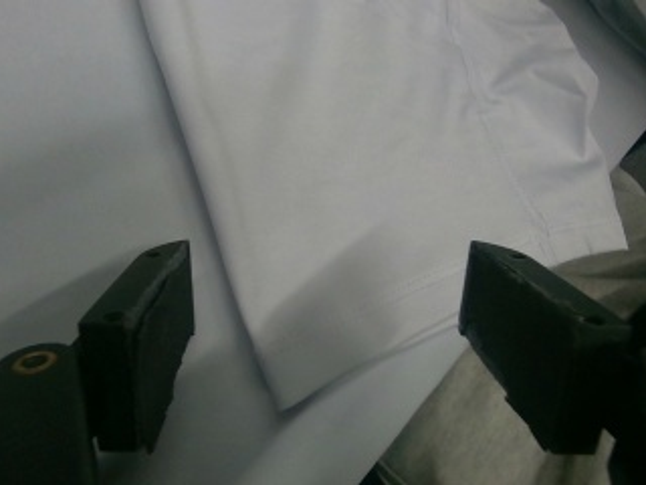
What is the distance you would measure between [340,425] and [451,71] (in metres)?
0.149

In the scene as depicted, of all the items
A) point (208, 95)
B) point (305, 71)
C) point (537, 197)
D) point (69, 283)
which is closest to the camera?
point (69, 283)

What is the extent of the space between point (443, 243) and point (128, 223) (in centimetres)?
10.2

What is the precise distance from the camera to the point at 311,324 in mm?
122

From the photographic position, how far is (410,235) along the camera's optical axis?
5.84 inches

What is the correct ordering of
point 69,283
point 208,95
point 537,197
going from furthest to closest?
point 537,197, point 208,95, point 69,283

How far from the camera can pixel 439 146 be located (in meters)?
0.170

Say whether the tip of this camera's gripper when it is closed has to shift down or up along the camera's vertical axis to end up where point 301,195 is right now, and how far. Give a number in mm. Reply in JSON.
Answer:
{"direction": "up", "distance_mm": 22}

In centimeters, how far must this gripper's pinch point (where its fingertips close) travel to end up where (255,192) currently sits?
3.3

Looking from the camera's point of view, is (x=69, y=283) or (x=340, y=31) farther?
(x=340, y=31)

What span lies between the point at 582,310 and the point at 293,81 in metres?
0.112

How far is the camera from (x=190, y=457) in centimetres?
9.8

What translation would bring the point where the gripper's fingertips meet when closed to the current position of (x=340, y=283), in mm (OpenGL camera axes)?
(4, -5, -16)

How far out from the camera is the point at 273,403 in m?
0.111

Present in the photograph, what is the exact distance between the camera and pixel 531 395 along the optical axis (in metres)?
0.080

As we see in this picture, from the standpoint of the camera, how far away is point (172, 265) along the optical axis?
81 mm

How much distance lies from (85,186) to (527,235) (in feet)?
0.512

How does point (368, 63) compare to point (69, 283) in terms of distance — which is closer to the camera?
point (69, 283)

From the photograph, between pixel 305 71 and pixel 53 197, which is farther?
pixel 305 71

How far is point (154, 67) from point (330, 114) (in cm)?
5.8

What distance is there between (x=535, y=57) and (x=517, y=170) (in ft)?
0.199

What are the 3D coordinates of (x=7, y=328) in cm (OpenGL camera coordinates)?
(-6.8, -1.9, -8.9)

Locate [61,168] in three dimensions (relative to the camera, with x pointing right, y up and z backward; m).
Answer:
(-0.065, 0.018, -0.104)

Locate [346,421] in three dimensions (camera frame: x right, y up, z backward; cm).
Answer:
(0.6, -4.8, -11.8)

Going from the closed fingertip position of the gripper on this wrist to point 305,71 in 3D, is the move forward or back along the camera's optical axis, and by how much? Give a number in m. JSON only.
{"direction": "forward", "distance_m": 0.038}

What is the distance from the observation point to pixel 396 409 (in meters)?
0.126

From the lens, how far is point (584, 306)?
75mm
